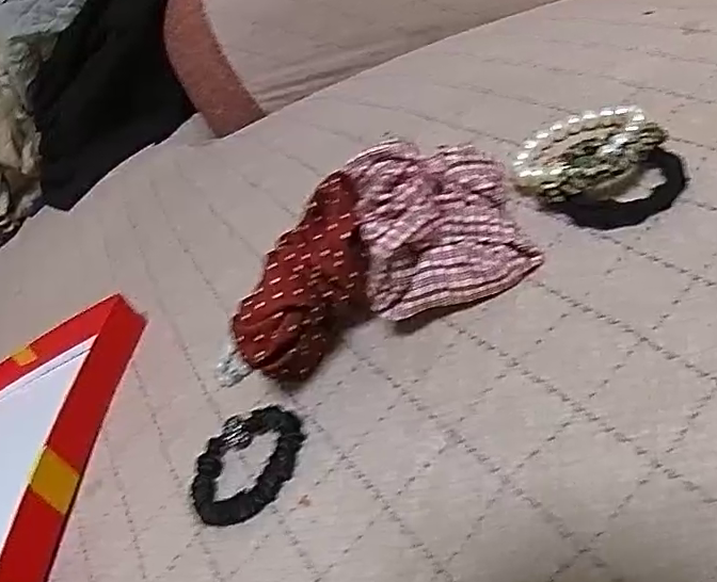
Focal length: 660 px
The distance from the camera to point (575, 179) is 10.4 inches.
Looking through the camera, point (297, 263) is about 10.4 inches away.
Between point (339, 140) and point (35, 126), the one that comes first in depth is point (339, 140).
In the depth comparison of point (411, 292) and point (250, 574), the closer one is point (250, 574).
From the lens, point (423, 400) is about 9.4 inches away.
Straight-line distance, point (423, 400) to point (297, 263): 3.0 inches.
